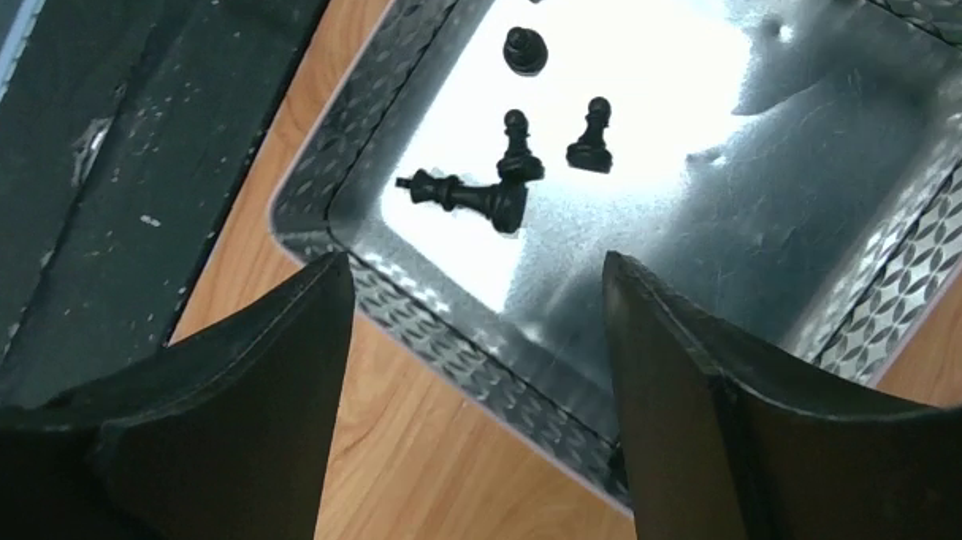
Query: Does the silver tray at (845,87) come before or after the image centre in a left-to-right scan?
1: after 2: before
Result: 1
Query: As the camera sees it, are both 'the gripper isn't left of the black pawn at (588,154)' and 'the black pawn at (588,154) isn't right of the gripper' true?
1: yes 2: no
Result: 2
